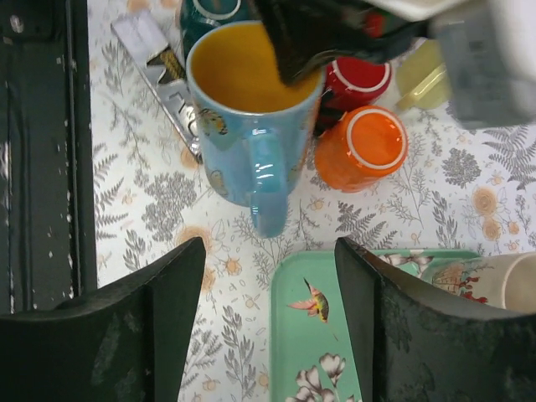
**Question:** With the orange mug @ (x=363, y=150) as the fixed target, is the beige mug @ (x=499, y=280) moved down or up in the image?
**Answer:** up

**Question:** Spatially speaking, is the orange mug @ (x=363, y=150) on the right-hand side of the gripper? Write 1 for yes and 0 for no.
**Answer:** 1

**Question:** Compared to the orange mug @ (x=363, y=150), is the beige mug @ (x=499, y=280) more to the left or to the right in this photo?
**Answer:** right

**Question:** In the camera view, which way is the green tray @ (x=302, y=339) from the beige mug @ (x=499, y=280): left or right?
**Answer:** left

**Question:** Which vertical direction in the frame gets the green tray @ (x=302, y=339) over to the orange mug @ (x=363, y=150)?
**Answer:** up

